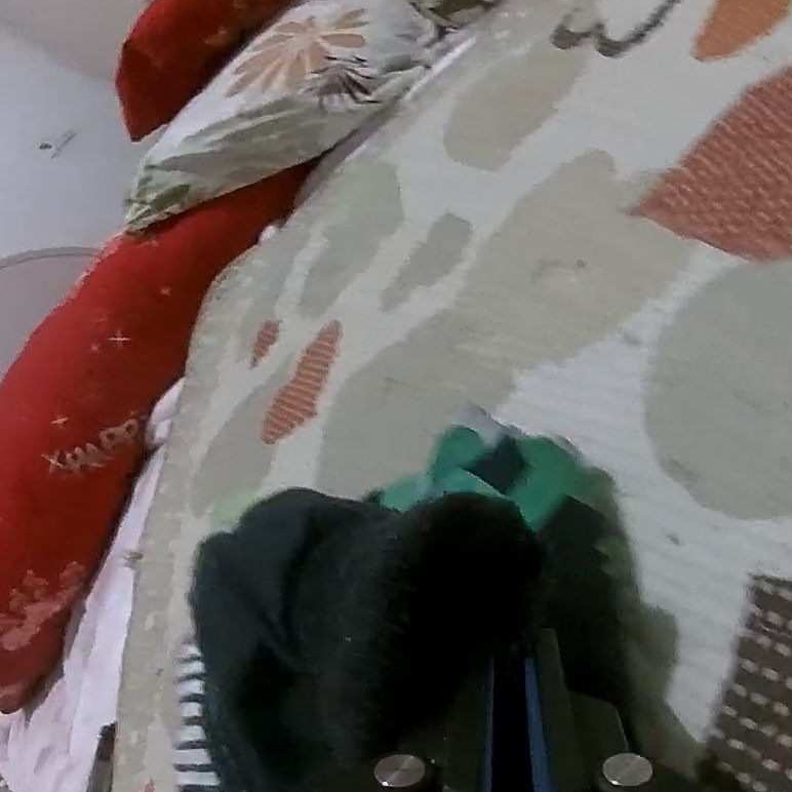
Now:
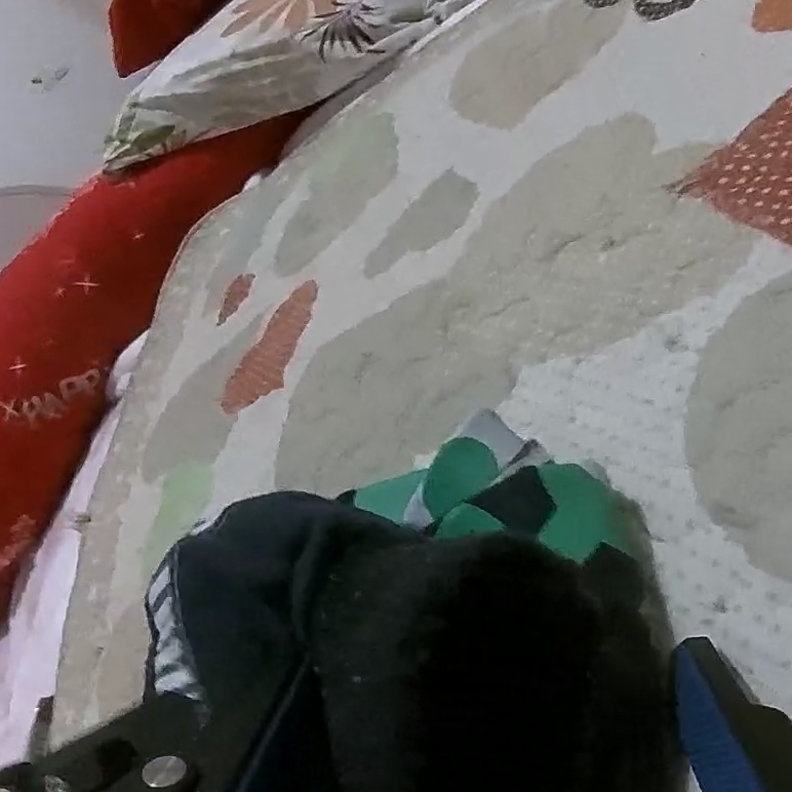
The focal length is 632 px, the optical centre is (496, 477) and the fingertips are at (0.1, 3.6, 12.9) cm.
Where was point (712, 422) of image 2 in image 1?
[664, 399]
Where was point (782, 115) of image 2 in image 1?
[715, 136]
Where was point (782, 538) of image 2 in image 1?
[722, 481]
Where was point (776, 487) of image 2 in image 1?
[716, 443]
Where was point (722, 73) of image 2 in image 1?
[668, 103]
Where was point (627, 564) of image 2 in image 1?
[599, 513]
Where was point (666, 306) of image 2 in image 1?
[626, 311]
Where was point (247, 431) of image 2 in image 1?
[287, 458]
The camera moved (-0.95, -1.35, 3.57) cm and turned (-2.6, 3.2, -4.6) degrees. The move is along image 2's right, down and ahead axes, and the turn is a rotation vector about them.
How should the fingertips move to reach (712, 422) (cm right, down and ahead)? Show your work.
In image 1: (664, 399)
Lens distortion: small
Without the rotation = (664, 399) rotated by (2.6, -3.2, 4.6) degrees = (634, 383)
Disparity in x = 634 − 712 = -78 px
Pixels from centre = 634 − 496 = 138 px
Depth = (focal length × move right − pixels from centre × move ahead) / disparity = (632 × (-0.95) − 138 × 3.57) / (-78) = (-600.4 − 492.66) / (-78) = -1093.06 / (-78) = 14.0 cm
Right of the camera ≈ 5.0 cm
Down from the camera ≈ -1.3 cm
Offset = (right, down, depth) − fingertips = (5.0, -1.3, 14.0) − (0.1, 3.6, 12.9) = (4.9, -4.9, 1.1) cm
Would the fingertips close on that exact spot? no
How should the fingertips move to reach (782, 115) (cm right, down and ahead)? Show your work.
In image 1: (715, 136)
Lens distortion: too large to triangulate
Depth ≈ 15.6 cm
Right of the camera ≈ 8.8 cm
Down from the camera ≈ -11.1 cm
Offset = (right, down, depth) − fingertips = (8.8, -11.1, 15.6) − (0.1, 3.6, 12.9) = (8.7, -14.7, 2.7) cm
Would the fingertips close on that exact spot? no
